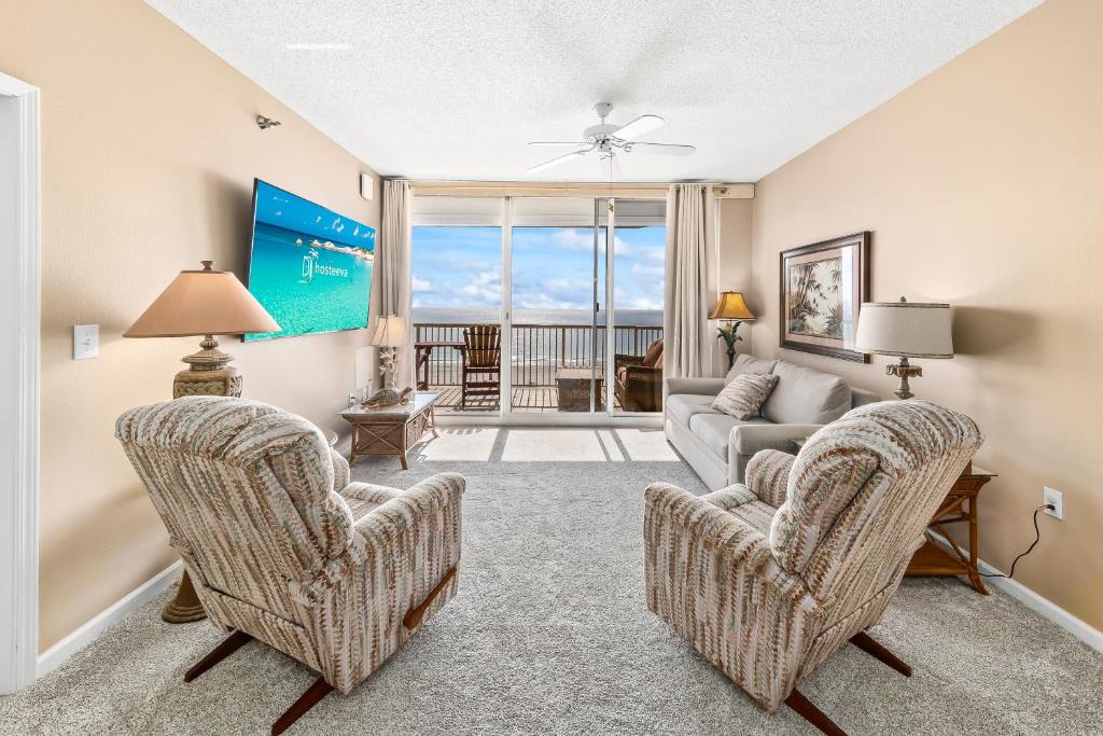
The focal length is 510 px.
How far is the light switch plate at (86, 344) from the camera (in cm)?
185.8
